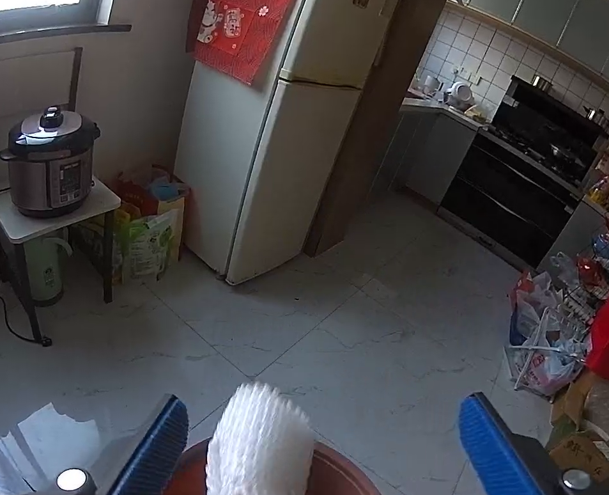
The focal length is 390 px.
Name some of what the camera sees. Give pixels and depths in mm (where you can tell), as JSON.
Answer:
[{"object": "pressure cooker", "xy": [53, 162], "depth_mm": 871}, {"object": "fridge", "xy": [273, 142], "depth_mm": 1283}, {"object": "white foam fruit net", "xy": [261, 475]}]

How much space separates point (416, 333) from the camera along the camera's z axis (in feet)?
5.705

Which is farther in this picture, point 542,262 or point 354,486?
point 542,262

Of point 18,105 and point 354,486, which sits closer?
point 354,486

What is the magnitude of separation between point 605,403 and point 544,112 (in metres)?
2.310

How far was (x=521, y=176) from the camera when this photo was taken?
2.515m

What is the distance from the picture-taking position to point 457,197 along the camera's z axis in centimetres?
286.8

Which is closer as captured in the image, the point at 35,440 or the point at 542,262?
the point at 35,440

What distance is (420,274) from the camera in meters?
2.187

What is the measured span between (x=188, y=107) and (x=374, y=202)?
5.477 ft

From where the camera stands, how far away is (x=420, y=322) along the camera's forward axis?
5.933ft

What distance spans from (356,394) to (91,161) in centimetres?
118.3

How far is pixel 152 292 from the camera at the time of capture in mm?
1458

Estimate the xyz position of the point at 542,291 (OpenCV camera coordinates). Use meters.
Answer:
(1.398, 0.223, 2.003)

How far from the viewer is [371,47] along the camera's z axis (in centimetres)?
134.4

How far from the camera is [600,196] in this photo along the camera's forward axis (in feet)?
7.302

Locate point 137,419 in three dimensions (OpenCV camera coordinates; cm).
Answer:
(-50.5, 49.5, 101.4)

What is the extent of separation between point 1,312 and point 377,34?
1.720 metres
